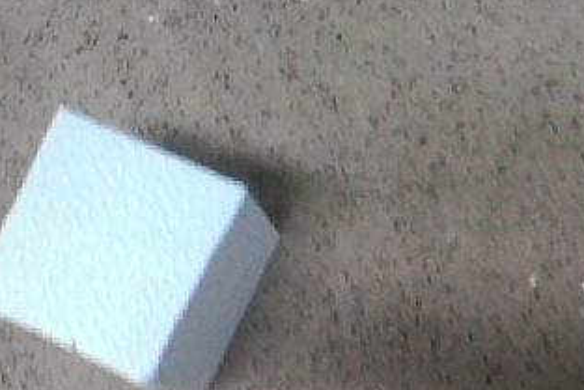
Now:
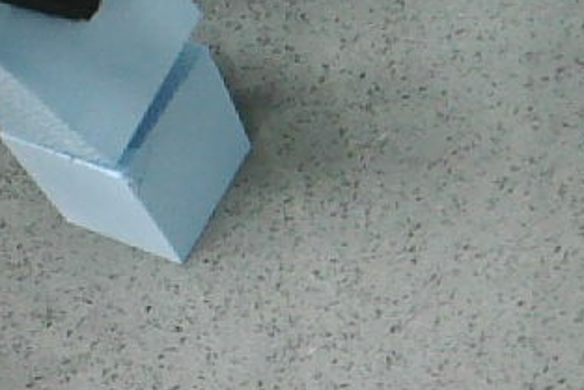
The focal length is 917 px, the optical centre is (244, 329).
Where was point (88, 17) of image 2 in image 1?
moved
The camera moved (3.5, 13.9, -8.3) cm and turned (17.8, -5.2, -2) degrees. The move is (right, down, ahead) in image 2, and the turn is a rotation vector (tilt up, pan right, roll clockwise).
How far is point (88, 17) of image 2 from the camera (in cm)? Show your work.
Match in image 1: it moved, so can't triangulate
Estimated depth ≈ 26.1 cm
